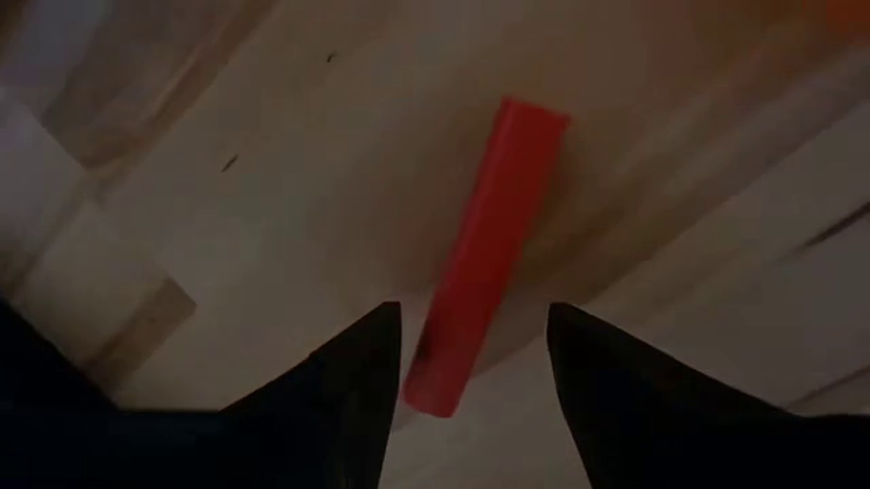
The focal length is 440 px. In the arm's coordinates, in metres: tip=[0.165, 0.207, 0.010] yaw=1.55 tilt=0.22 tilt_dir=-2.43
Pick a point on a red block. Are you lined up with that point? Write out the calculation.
Red block: pixel (475, 272)
Going straight down, the gripper lands at: (478, 325)
Offset right in the picture ≈ 0.000 m
Offset up in the picture ≈ 0.016 m
Picture right, in the arm's axes = (cos(yaw), sin(yaw)) = (cos(1.55), sin(1.55)) = (0.021, 1.000)
Picture up, in the arm's axes = (-sin(yaw), cos(yaw)) = (-1.000, 0.021)
Move = offset right × picture right + offset up × picture up = 0.000 × (0.021, 1.000) + 0.016 × (-1.000, 0.021) = (-0.016, 0.000) m
Goal = tip + move = (0.165, 0.207) + (-0.016, 0.000) = (0.149, 0.207) m
Distance to move = √((-0.016)² + 0.000²) = 0.016 m
Lined up (within 0.02 m)? 0.016 < 0.02, so yes
